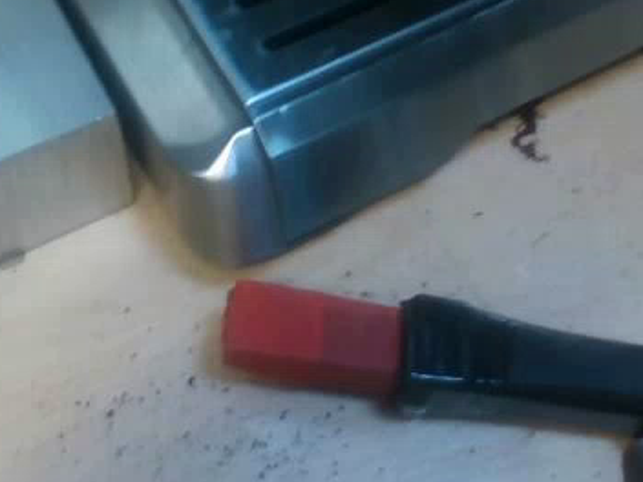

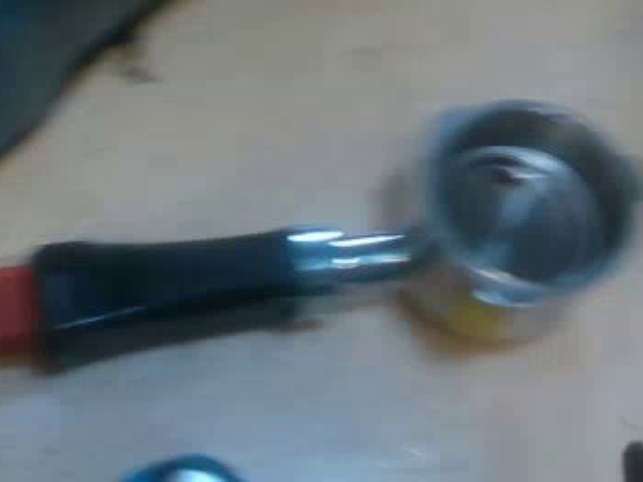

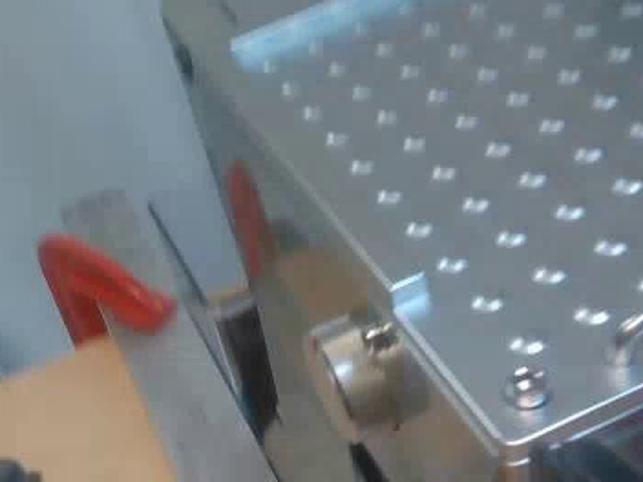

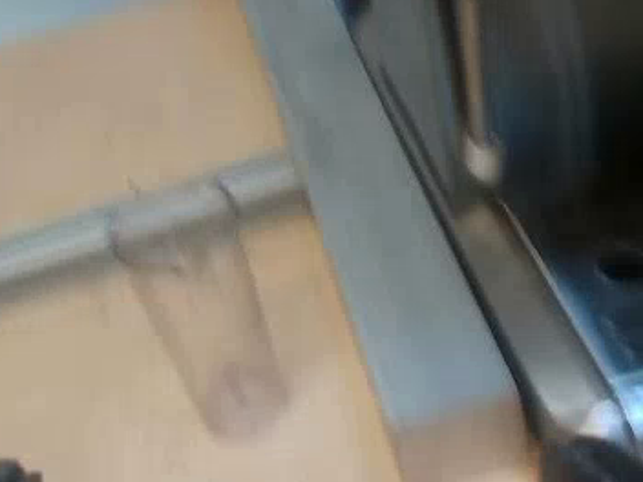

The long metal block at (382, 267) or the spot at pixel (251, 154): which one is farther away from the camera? the spot at pixel (251, 154)
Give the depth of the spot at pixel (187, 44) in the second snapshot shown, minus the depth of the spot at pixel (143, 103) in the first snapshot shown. 58 millimeters
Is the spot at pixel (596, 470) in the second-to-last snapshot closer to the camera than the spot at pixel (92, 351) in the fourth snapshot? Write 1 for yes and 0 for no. 1
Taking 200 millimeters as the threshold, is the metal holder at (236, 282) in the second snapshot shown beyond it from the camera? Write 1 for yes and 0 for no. 1
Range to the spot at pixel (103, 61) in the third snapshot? around 878 millimeters
